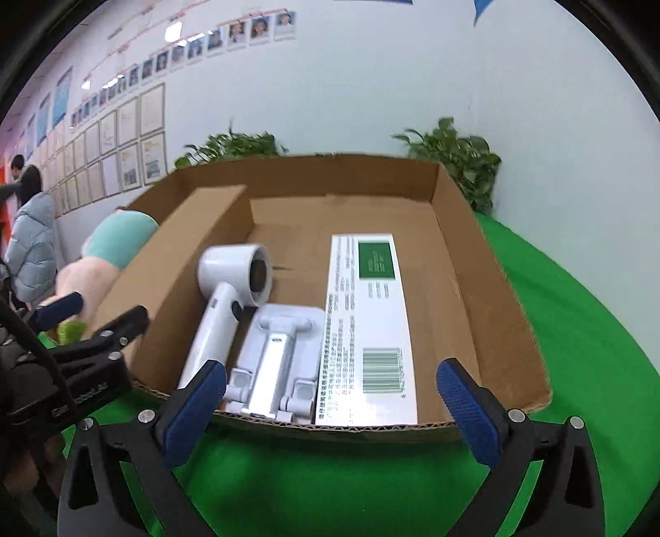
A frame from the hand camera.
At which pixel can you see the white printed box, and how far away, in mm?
(x=367, y=326), 203 millimeters
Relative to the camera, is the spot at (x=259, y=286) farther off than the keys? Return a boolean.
I can't find the keys in this picture.
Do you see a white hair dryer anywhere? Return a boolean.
true
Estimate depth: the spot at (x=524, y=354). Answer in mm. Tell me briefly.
132 millimeters.
